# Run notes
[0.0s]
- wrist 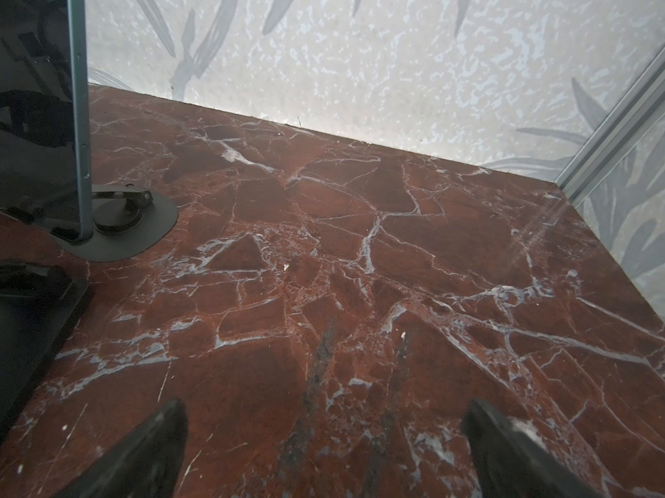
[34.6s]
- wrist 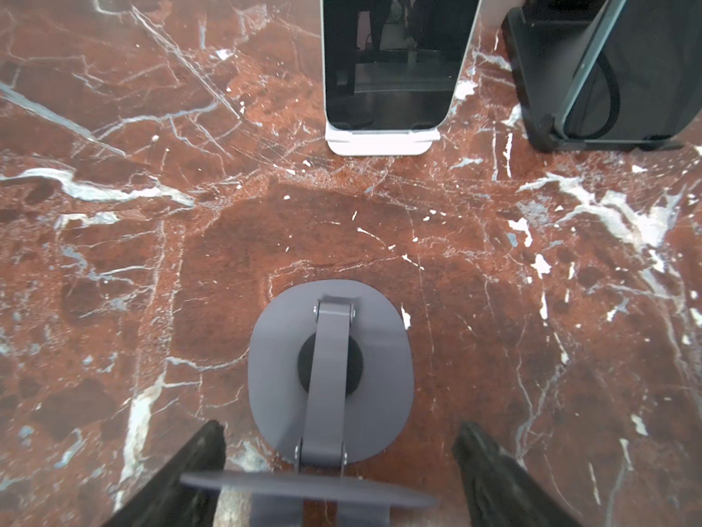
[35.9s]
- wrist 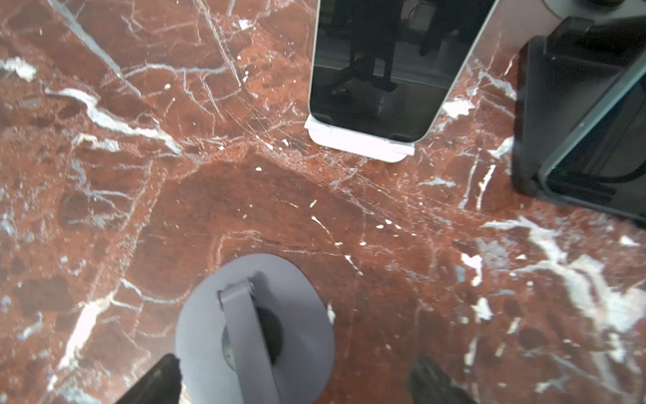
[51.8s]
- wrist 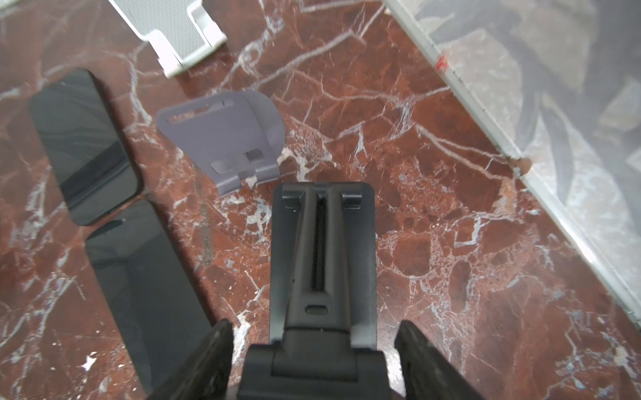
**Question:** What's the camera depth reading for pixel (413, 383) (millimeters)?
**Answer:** 65

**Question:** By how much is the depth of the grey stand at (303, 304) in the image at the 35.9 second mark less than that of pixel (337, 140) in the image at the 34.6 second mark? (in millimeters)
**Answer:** 30

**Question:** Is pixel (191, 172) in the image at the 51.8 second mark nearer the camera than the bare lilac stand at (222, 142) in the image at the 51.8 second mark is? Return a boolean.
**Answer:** false

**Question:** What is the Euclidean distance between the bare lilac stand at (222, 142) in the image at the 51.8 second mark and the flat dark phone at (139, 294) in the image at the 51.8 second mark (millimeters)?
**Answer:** 148

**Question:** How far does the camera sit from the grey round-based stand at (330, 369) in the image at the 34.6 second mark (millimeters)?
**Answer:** 128

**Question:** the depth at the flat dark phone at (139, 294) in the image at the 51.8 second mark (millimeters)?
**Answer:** 197

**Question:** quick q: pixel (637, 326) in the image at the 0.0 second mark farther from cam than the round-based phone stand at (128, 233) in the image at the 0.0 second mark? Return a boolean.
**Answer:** true

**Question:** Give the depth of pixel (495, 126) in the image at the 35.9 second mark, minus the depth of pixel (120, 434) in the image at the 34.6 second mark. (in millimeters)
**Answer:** 63

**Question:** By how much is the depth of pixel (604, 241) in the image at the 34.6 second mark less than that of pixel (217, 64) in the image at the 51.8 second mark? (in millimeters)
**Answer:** 59

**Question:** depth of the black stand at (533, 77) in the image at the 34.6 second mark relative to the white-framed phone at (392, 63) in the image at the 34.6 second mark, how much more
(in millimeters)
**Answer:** 58

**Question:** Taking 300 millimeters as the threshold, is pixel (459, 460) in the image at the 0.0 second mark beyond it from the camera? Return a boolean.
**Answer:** false

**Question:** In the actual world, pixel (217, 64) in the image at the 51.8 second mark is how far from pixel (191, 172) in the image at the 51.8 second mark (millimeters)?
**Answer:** 111

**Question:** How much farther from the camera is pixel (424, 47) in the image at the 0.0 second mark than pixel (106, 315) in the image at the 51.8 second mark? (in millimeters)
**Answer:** 157

